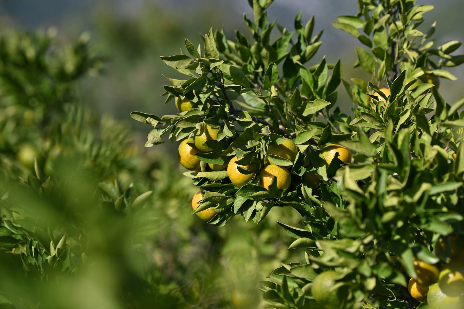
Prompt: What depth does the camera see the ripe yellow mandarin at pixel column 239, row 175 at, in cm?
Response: It's roughly 89 cm from the lens.

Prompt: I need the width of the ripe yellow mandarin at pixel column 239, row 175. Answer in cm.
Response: Probably around 6 cm.

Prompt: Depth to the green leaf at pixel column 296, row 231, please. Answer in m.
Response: Depth: 0.88 m.

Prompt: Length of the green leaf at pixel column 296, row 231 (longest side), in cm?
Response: around 8 cm

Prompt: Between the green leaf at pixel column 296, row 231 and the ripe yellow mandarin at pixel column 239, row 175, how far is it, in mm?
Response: Somewhere around 163 mm.

